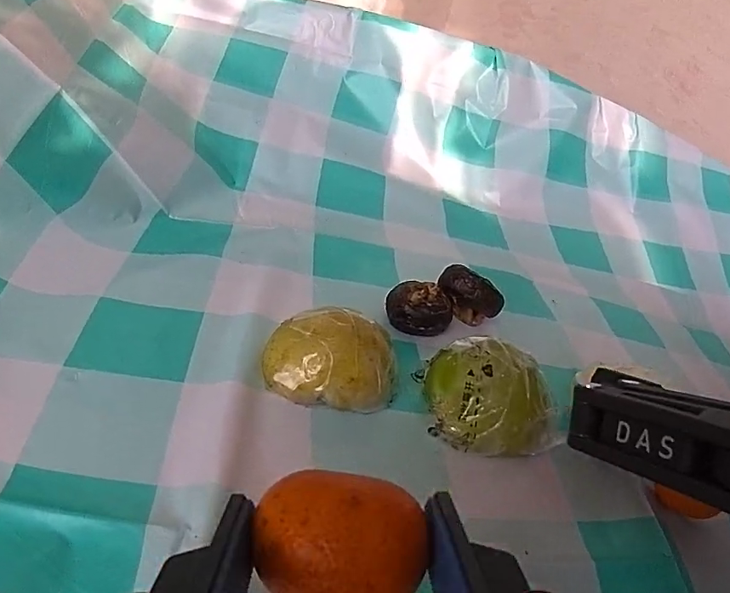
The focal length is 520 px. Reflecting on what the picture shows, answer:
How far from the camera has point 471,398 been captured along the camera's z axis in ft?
0.690

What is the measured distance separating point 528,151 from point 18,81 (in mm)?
457

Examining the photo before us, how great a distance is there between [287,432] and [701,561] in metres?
0.204

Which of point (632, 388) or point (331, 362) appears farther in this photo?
point (331, 362)

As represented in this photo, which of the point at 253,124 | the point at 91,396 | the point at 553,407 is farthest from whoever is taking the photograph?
the point at 253,124

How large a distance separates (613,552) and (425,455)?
0.093 meters

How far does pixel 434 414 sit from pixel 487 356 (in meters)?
0.035

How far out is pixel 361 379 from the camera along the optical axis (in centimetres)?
21.9

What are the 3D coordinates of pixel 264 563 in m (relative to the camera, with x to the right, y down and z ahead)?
(-0.021, 0.055, 0.098)

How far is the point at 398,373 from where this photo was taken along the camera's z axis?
0.840ft

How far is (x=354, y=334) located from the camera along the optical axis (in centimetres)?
22.6

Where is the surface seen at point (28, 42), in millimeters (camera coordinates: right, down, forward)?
(-195, -162, 242)

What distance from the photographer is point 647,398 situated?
13.6cm

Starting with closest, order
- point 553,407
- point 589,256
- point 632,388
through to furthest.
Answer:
point 632,388 → point 553,407 → point 589,256

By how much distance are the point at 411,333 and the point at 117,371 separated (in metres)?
0.155

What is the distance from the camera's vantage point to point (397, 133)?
1.603 feet

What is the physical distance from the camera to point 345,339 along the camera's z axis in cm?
22.3

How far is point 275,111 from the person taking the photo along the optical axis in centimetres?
44.9

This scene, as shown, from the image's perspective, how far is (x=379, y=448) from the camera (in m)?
0.208

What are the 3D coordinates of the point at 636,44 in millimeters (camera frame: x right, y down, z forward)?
(489, -476, 785)

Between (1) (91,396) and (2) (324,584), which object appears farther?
(1) (91,396)

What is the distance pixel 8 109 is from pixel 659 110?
938 mm

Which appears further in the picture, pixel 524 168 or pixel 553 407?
pixel 524 168
